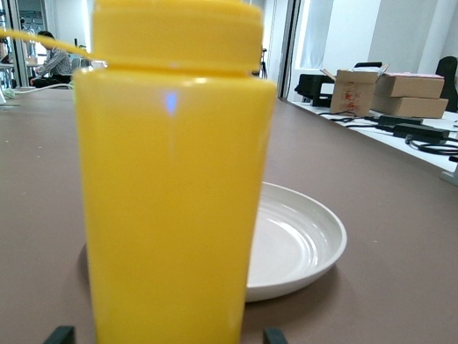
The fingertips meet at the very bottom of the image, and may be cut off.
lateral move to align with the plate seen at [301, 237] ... right 99 millimeters
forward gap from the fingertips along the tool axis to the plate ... 116 millimeters
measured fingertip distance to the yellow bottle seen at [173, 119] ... 120 millimeters
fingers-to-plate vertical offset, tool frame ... up 26 millimeters
